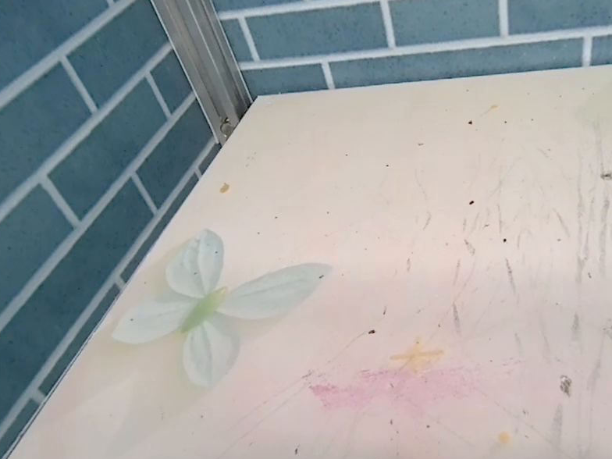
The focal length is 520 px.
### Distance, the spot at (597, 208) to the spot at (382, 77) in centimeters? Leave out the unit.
23.8

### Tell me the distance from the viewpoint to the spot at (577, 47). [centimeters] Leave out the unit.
36.5

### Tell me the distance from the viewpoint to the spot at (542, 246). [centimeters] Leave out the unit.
24.2

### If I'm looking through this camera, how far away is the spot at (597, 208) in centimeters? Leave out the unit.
24.8

